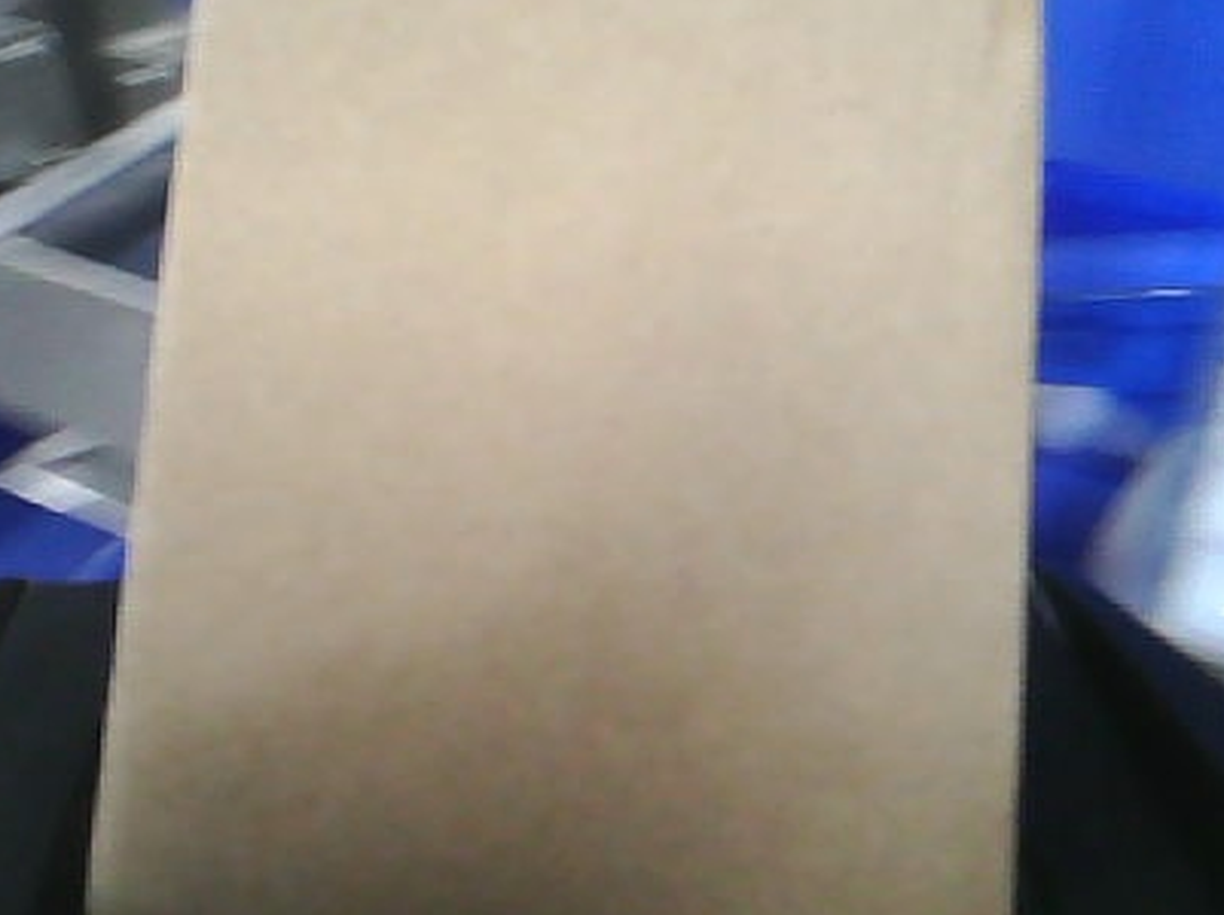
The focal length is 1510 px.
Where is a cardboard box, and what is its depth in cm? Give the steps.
Pixel: (599, 282)
Opposite edges: (162, 295), (1032, 328)
Size in pixels = sqrt((1032 - 162)^2 + (328 - 295)^2) = 871 px
Real size: about 4.8 cm
Distance from the camera = focal length * real size / size in pixels = 1510 * 4.8 / 871 = 8.3 cm
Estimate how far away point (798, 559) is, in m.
0.083
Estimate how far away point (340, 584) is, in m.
0.083
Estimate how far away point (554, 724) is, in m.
0.083
